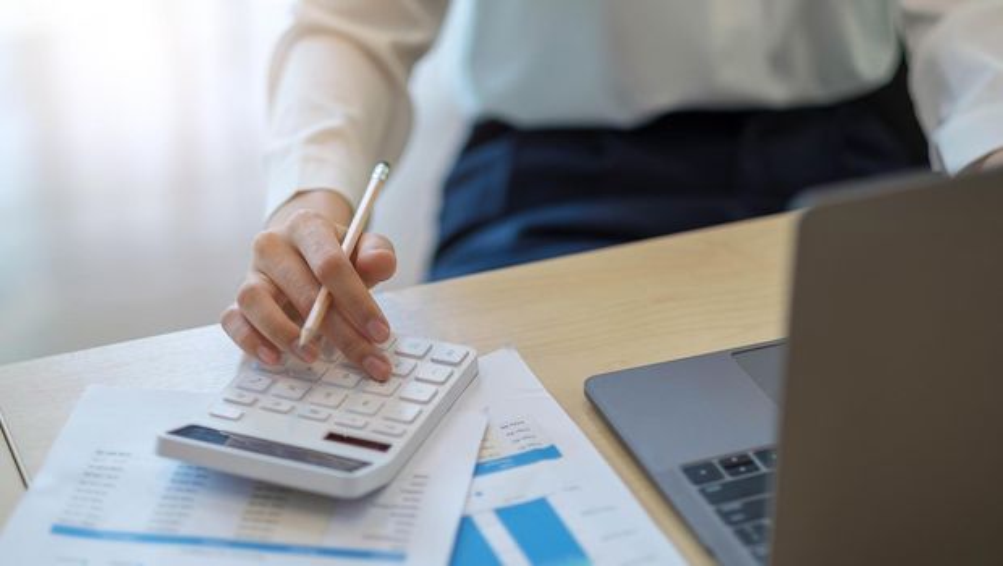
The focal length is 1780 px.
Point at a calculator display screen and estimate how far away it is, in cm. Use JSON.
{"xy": [269, 448], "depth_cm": 91.6}
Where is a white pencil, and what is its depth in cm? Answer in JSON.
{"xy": [347, 249], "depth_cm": 103.9}
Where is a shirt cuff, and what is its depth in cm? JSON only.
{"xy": [311, 177], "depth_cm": 119.1}
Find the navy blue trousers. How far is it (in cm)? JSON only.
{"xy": [659, 175], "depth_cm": 142.2}
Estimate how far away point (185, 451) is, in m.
0.92
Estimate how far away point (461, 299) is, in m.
1.11
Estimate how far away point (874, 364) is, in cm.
77.1
